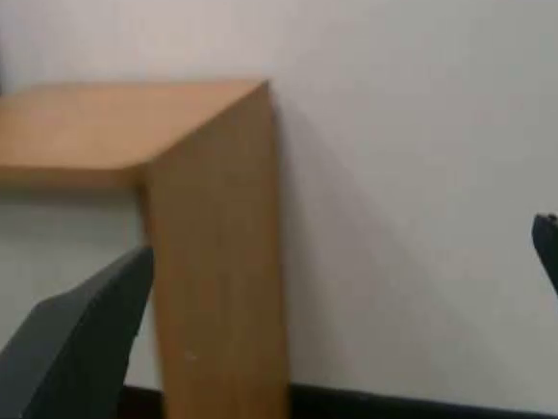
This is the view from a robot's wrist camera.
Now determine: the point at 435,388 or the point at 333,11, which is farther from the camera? the point at 435,388
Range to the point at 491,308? 674 millimetres
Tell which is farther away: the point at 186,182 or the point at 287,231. the point at 287,231
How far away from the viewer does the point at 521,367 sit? 685 millimetres
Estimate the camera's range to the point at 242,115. 568 millimetres
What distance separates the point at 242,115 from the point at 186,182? 150 millimetres
